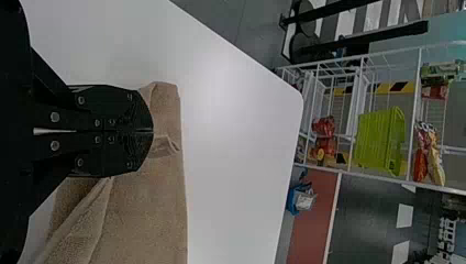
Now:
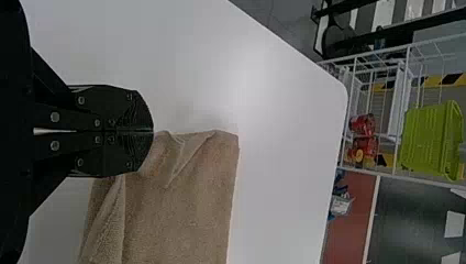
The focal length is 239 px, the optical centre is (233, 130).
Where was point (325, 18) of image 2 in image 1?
[293, 25]
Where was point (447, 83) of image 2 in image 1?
[396, 89]
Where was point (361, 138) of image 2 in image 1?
[322, 138]
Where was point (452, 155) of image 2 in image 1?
[396, 154]
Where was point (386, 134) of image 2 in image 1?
[344, 135]
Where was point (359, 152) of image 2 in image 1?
[321, 151]
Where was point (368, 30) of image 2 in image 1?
[332, 38]
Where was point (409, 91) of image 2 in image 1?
[365, 96]
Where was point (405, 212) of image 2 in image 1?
[362, 206]
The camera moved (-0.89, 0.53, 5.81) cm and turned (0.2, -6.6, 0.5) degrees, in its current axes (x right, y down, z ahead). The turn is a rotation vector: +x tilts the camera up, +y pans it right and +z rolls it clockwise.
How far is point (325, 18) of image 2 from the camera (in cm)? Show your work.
Match in image 1: (293, 25)
Lens distortion: small
Without the rotation = (293, 25) rotated by (-0.2, 6.6, -0.5) degrees = (322, 22)
Shift in y = 22 - 18 = 4 px, too small to triangulate
Depth by eye ≈ 191.9 cm
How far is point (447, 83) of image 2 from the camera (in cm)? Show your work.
Match in image 1: (396, 89)
Lens distortion: small
Without the rotation = (396, 89) rotated by (-0.2, 6.6, -0.5) degrees = (439, 84)
Shift in x = 439 - 447 = -8 px, too small to triangulate
Depth by eye ≈ 165.1 cm
